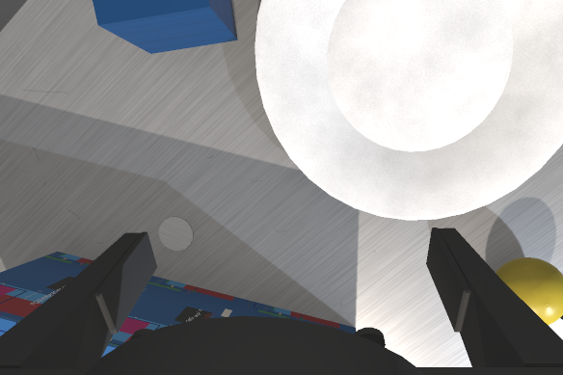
Q: To get the tool pointing straight at the plate at <424, 94>, which way do I go and by how much?
A: Translate 3.1 in right and 0.6 in up.
Q: To get the tool pointing straight at the ball at <537, 286>, which way do I go and by how much?
A: Translate 5.6 in right and 3.1 in down.
Q: To get the tool pointing straight at the point at <343, 327>, which way do I go and by how much?
A: Translate 1.2 in right and 5.5 in down.
